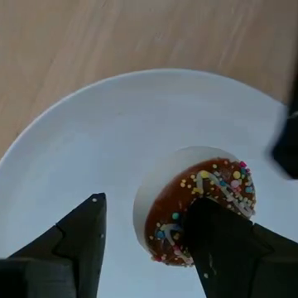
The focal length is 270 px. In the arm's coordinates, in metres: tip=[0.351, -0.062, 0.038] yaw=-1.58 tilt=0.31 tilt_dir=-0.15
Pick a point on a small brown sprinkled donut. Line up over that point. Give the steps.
Small brown sprinkled donut: pixel (214, 177)
Spot straight below the gripper: (141, 198)
Error right in the image ≈ 0.026 m
Error up in the image ≈ 0.010 m
Image right, in the arm's axes = (cos(yaw), sin(yaw)) = (cos(-1.58), sin(-1.58)) = (-0.009, -1.000)
Image up, in the arm's axes = (-sin(yaw), cos(yaw)) = (1.000, -0.009)
Move = error right · image right + error up · image up = 0.026 · (-0.009, -1.000) + 0.010 · (1.000, -0.009) = (0.010, -0.026) m
Target = tip + move = (0.351, -0.062) + (0.010, -0.026) = (0.361, -0.088) m
Distance to move = √(0.010² + (-0.026)²) = 0.028 m
Lined up before moving (within 0.02 m)? 0.028 ≥ 0.02, so no
